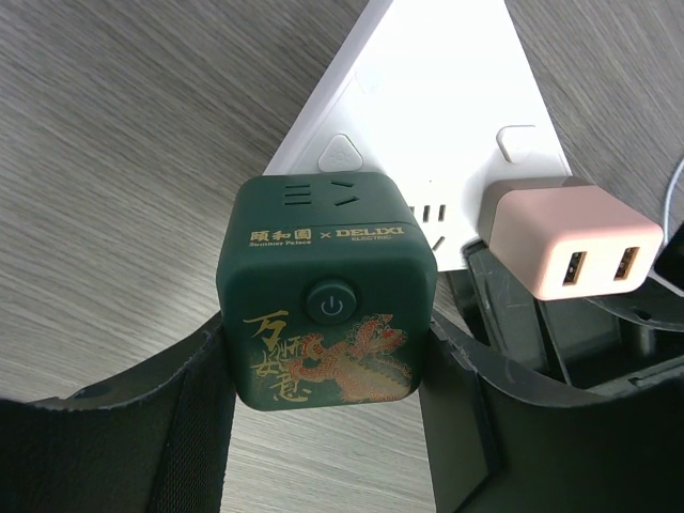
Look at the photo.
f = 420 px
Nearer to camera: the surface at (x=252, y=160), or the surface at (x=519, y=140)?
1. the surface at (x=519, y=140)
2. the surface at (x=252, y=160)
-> 1
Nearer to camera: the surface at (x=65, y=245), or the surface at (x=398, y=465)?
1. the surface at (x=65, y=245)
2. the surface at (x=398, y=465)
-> 1
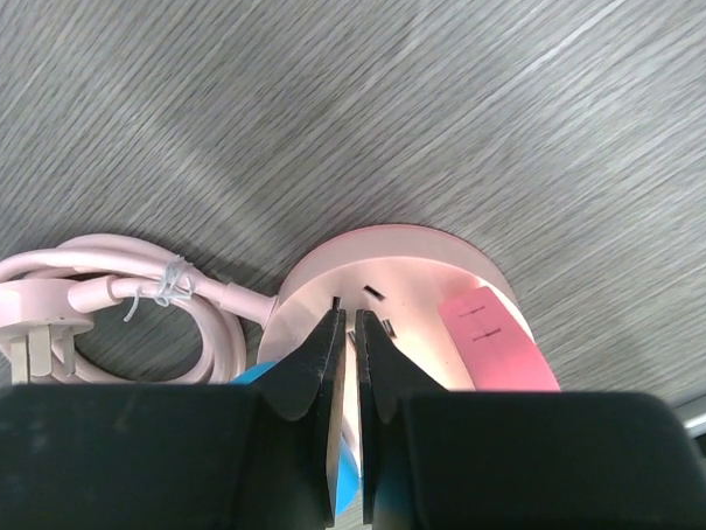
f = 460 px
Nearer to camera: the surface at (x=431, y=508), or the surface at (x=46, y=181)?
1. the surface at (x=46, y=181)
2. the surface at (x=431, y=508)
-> 2
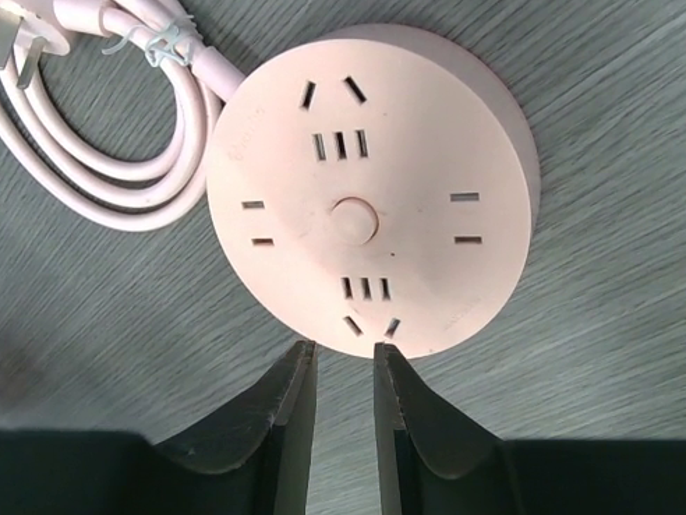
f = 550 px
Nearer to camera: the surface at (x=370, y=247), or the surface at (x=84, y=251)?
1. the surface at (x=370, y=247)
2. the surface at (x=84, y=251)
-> 1
